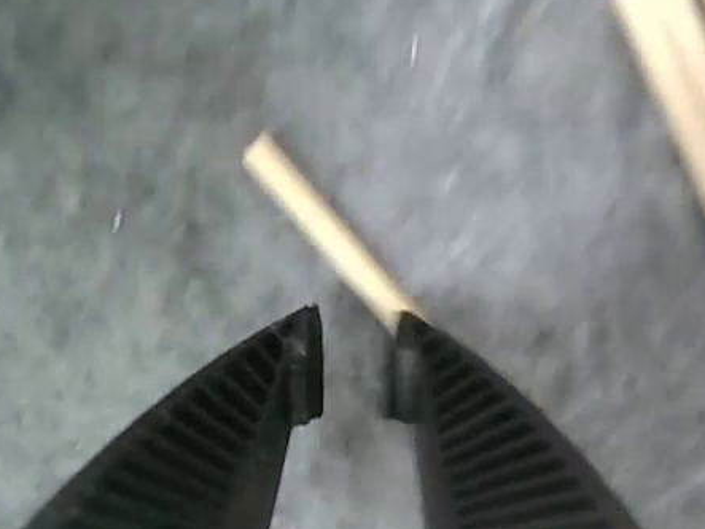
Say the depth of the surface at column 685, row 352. 0.145 m from the camera.
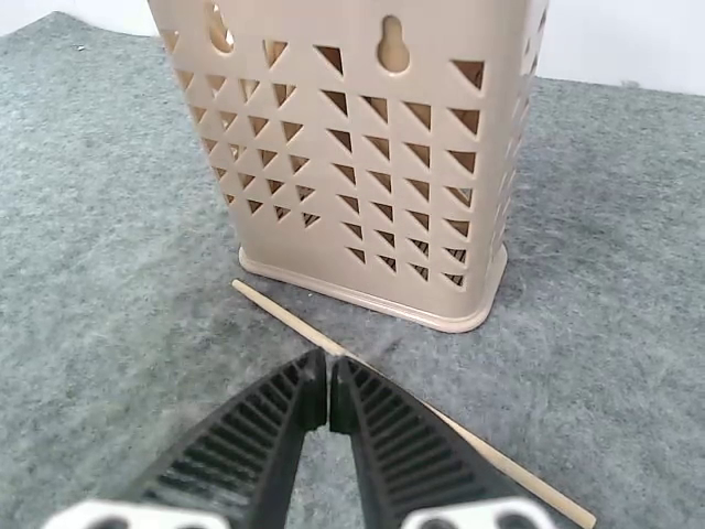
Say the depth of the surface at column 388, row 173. 0.193 m from the camera.
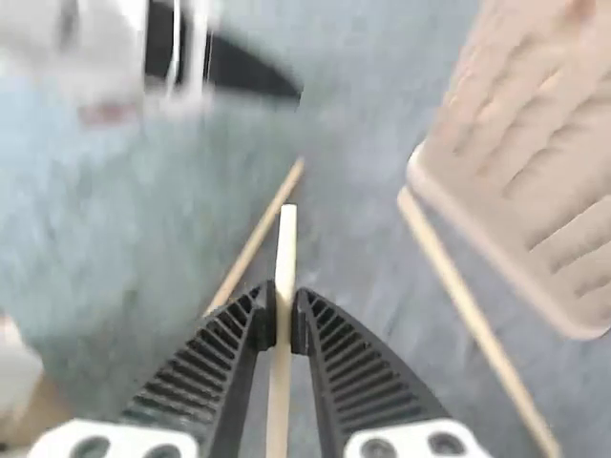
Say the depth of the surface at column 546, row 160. 0.185 m from the camera.
